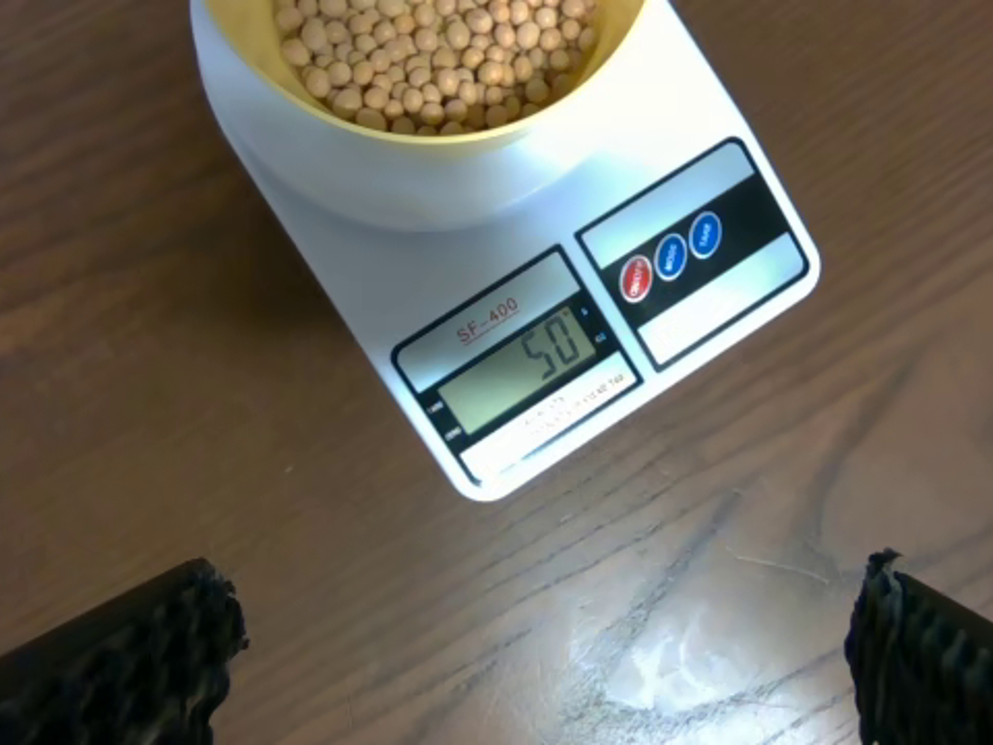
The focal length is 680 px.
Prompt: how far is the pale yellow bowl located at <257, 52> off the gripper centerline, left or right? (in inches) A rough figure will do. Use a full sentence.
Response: The left/right gap between the gripper fingers and the pale yellow bowl located at <257, 52> measures 3 inches left.

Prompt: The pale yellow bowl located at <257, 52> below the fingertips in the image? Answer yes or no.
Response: No.

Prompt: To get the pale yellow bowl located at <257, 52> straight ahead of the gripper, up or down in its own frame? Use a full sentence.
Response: In the gripper's own frame, the vertical direction toward the pale yellow bowl located at <257, 52> is up.

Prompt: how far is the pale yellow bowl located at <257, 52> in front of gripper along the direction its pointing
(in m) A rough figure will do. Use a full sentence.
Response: In the pointing direction, the distance still to close between the jaws and the pale yellow bowl located at <257, 52> is 0.11 meters.

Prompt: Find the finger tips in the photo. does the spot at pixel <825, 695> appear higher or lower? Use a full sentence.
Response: In the photo, the spot at pixel <825, 695> appears lower than the finger tips.

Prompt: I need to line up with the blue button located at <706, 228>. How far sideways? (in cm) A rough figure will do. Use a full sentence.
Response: Taken left-right from the claw, the blue button located at <706, 228> is located 5 centimeters right.

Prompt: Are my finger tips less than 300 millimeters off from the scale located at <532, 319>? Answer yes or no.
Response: Yes

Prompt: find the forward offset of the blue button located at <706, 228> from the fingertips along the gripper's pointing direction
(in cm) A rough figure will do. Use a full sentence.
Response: Along where the gripper points, the separation between its tips and the blue button located at <706, 228> is 16 centimeters.

